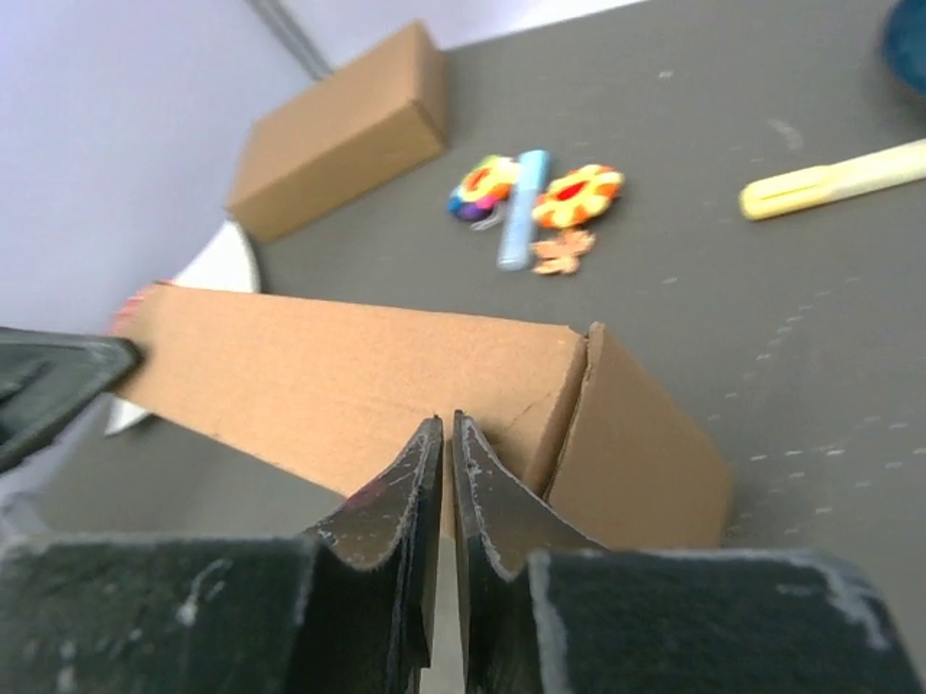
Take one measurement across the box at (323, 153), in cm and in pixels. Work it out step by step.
Actual span ≈ 28.6 cm
Edges: (231, 212), (443, 77)
Span in the image = √((443 − 231)² + (212 − 77)²) = 251 px
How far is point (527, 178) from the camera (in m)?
0.469
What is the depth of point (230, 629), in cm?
3.0
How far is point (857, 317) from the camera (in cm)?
29.3
